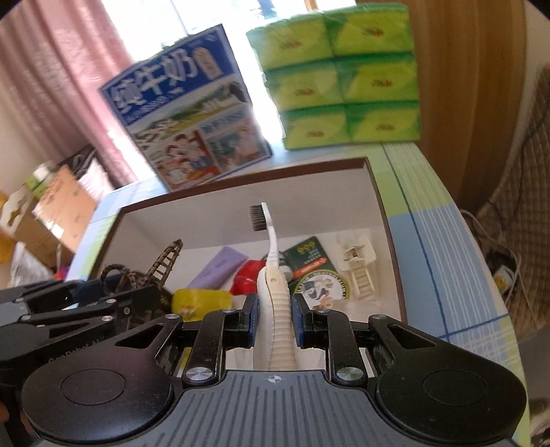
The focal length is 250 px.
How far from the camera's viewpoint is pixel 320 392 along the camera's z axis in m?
0.051

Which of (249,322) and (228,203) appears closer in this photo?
(249,322)

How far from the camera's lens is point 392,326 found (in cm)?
7.9

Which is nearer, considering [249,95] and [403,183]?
[403,183]

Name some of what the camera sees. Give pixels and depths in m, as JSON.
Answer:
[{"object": "checked tablecloth", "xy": [447, 248], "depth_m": 0.273}, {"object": "green round-labelled packet", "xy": [315, 268], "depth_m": 0.313}, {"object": "yellow packet", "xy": [201, 301], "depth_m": 0.302}, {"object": "white toothbrush", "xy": [273, 275], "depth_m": 0.140}, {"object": "purple card", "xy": [220, 265], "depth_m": 0.348}, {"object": "cream clip", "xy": [358, 268], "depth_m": 0.257}]

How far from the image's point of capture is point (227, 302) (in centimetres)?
30.4

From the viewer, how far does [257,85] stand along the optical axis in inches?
15.61

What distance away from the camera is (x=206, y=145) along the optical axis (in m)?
0.437

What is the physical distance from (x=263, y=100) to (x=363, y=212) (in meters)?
0.280

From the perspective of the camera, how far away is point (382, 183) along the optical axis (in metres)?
0.367

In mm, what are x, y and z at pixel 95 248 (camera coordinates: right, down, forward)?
(-424, 24, 502)

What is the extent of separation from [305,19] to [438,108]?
1.266 ft

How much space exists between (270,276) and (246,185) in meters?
0.168

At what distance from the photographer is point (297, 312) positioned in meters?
0.103

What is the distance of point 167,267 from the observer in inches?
7.91

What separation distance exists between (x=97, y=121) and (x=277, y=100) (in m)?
1.370

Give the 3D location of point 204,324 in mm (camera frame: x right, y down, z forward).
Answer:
(-24, 29, 82)

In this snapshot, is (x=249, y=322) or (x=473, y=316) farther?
(x=473, y=316)
